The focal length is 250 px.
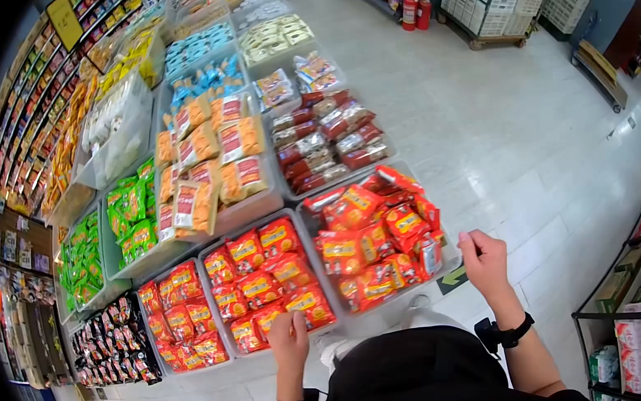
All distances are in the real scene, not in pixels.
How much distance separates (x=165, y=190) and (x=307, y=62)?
667 millimetres

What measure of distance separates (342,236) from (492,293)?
32.4 cm

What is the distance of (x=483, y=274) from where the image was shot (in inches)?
12.20

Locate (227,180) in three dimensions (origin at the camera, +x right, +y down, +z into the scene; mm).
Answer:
(-181, -39, 467)

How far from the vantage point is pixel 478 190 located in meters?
1.502

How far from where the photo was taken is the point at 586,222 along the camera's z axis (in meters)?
1.227

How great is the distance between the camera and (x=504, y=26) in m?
1.700

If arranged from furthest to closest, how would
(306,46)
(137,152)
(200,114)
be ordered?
(306,46), (137,152), (200,114)

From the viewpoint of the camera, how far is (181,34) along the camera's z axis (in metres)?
0.895

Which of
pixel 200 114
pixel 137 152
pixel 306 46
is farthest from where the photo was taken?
pixel 306 46

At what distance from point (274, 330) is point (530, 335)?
0.444 meters

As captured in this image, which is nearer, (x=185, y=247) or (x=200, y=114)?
(x=200, y=114)

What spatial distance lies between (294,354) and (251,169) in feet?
1.164

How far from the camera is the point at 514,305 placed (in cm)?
28.5

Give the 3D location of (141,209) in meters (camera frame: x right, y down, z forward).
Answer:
(-0.461, 0.018, 0.528)

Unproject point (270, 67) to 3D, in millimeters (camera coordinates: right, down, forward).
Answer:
(-211, -518, 883)

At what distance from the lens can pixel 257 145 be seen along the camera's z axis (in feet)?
1.620

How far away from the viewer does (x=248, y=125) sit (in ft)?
1.652

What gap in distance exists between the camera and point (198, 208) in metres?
0.454

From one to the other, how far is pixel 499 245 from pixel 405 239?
230 millimetres

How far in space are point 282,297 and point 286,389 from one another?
22.7cm

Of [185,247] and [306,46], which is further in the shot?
[306,46]
